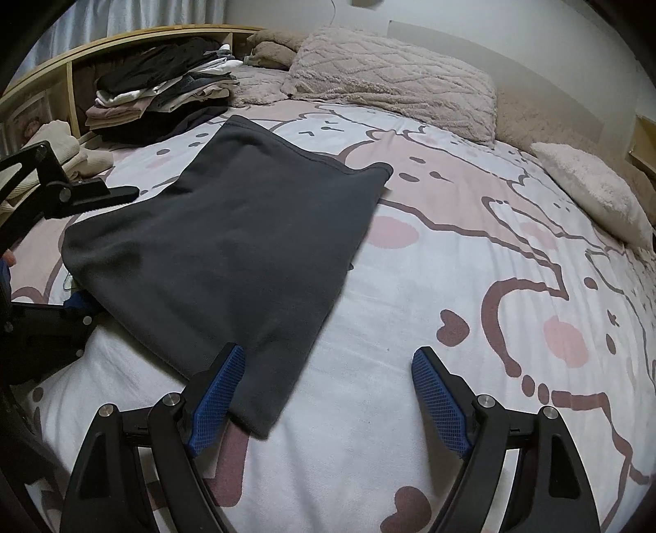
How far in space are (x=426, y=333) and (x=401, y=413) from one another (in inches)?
1.84

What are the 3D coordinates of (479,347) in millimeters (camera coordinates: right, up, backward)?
(83, -38, -121)

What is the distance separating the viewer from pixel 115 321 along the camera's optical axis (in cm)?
10.9

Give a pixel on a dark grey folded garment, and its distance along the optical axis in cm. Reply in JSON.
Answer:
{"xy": [229, 246], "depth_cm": 14.8}

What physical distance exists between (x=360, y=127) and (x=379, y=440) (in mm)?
494

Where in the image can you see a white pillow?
[590, 192]

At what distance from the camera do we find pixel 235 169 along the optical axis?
7.75 inches

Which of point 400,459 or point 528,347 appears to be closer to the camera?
point 400,459

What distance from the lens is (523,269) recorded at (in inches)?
6.98

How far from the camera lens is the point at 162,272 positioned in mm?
133

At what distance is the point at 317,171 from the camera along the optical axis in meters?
0.223

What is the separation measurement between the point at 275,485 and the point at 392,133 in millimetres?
523

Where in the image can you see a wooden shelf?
[61,69]

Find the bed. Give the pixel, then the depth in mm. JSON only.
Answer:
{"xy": [451, 287], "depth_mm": 152}

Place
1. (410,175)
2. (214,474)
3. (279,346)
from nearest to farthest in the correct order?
(214,474) → (279,346) → (410,175)

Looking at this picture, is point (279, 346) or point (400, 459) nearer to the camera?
point (400, 459)

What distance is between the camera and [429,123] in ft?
1.911

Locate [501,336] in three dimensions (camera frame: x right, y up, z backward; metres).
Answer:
(0.104, -0.034, -0.127)

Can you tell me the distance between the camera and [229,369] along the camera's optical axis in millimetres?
91

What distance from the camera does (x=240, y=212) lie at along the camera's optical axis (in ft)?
0.559

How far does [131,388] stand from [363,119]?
0.589 metres
